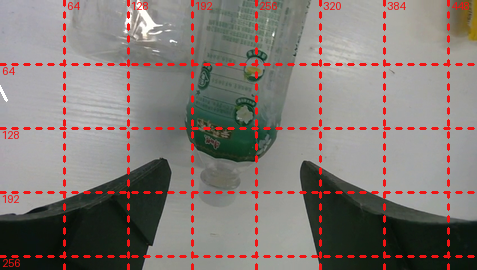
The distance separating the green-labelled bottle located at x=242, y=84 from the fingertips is 48 mm.
